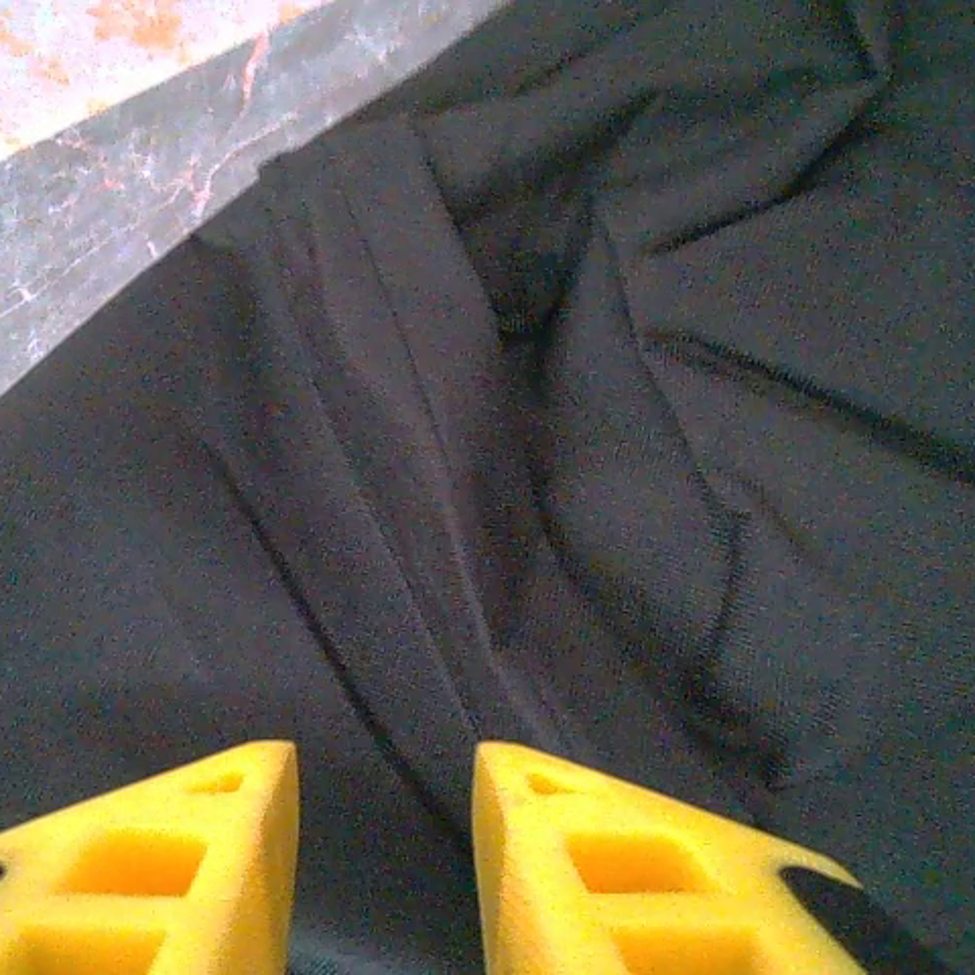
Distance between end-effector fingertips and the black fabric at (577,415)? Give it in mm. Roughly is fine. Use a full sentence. Right now, the black fabric at (577,415) is 129 millimetres from the gripper tips.
